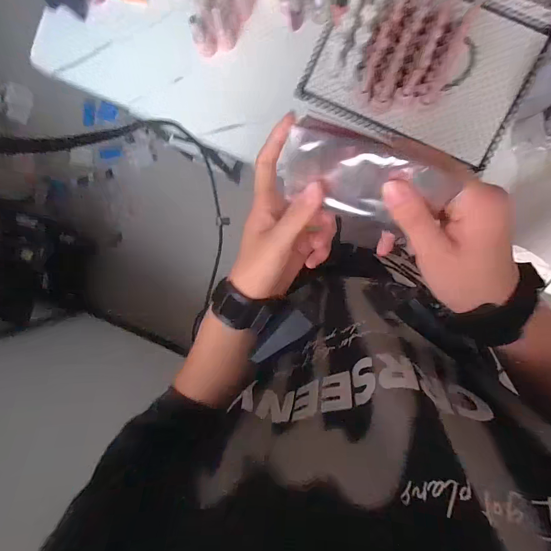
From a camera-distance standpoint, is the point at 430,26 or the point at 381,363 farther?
the point at 430,26

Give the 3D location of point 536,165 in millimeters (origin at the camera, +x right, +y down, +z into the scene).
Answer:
(472, -198, 586)

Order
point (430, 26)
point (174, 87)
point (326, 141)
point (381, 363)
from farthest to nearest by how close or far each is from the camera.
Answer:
point (174, 87) → point (430, 26) → point (381, 363) → point (326, 141)

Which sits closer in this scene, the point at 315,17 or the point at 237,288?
the point at 237,288

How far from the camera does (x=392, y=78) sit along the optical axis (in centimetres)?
55.2

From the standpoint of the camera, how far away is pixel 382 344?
28.5 cm

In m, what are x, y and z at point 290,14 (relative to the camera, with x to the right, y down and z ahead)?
(0.028, -0.476, 0.593)

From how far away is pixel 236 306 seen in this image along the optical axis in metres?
0.293

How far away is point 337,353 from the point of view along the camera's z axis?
1.041ft

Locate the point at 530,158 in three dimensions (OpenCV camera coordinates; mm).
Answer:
(461, -212, 587)

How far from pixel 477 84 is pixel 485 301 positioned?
21.96 inches

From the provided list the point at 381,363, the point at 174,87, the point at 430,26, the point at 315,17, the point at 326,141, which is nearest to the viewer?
the point at 326,141

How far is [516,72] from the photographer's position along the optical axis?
1.867ft

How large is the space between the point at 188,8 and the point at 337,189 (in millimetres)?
630

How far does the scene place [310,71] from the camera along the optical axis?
0.617 metres

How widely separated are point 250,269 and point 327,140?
4.68 inches

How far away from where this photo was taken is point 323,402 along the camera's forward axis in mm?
275

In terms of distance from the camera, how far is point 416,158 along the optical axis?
19.7 cm

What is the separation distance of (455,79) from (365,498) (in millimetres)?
678

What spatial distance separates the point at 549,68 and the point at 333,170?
60.4cm

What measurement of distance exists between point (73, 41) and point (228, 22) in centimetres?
31.7

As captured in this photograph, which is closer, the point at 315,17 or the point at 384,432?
the point at 384,432

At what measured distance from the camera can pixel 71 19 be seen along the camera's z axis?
24.66 inches
